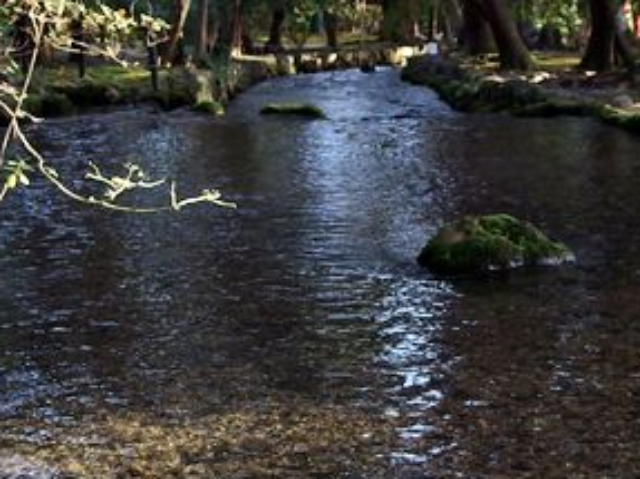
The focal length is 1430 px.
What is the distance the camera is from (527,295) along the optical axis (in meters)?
10.5

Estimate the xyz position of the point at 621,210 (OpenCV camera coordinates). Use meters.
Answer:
(2.98, -0.29, 14.21)

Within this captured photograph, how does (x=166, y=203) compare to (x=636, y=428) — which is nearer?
(x=636, y=428)

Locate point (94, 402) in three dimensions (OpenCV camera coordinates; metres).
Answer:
(-1.26, 0.91, 8.01)

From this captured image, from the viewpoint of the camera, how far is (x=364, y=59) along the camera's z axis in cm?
4563

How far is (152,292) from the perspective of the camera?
35.9 feet

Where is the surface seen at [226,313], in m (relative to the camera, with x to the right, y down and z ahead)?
(-0.67, 0.52, 10.23)

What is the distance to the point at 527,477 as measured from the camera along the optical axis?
6.63 metres

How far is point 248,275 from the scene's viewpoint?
11.5m

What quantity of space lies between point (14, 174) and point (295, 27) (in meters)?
44.8

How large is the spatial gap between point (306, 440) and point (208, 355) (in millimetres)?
1924

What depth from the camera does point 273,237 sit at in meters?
13.3

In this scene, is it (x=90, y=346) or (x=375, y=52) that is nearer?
(x=90, y=346)

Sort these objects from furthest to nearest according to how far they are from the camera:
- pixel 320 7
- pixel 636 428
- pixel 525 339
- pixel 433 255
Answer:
1. pixel 320 7
2. pixel 433 255
3. pixel 525 339
4. pixel 636 428

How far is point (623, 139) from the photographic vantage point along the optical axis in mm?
20505

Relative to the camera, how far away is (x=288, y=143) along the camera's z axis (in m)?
21.7

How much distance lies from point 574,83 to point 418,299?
18441mm

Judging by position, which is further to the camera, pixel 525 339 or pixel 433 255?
pixel 433 255

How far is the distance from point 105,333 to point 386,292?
7.26 ft

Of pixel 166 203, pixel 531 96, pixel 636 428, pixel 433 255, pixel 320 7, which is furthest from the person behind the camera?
pixel 320 7

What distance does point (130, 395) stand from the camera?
26.7ft

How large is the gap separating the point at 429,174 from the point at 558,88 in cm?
1083

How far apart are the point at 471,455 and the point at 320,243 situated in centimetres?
608
